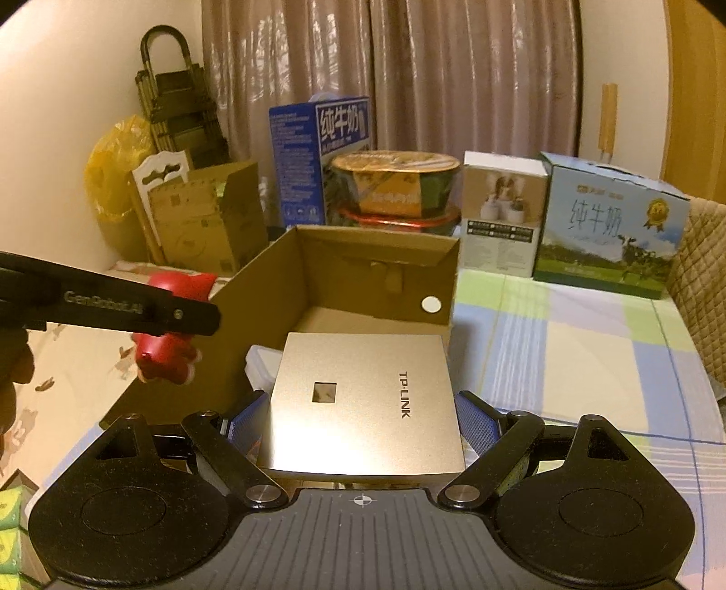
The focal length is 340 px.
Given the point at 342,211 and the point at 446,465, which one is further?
the point at 342,211

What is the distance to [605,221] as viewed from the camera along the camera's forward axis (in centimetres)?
41.8

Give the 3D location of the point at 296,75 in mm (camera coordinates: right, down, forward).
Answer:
(-319, -1158, 1332)

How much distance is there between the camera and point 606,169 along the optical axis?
415mm

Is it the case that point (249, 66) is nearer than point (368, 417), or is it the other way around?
point (368, 417)

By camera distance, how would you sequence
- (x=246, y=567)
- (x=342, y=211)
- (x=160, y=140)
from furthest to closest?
1. (x=160, y=140)
2. (x=342, y=211)
3. (x=246, y=567)

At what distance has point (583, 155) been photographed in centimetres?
100.1

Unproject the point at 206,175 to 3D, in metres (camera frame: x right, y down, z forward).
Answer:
(-0.626, -0.554, 1.179)

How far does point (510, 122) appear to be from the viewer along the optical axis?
114.1 centimetres

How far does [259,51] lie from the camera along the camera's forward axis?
1287mm

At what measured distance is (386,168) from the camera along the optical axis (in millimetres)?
467

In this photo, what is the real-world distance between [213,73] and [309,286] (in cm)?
184.9

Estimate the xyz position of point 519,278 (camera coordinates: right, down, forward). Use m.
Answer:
(0.264, -0.060, 0.529)

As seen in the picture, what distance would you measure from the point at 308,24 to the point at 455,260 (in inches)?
61.03

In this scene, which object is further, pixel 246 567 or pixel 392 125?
pixel 392 125

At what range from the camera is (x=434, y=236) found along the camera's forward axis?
0.373 metres

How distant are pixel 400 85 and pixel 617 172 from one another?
1111mm

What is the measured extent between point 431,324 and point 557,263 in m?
0.252

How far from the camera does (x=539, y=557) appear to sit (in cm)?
3.7

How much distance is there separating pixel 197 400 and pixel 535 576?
31.2cm

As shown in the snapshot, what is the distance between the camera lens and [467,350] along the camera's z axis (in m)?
0.409

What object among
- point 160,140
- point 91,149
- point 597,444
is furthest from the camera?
point 160,140

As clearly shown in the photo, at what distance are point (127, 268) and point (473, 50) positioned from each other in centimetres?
177.7
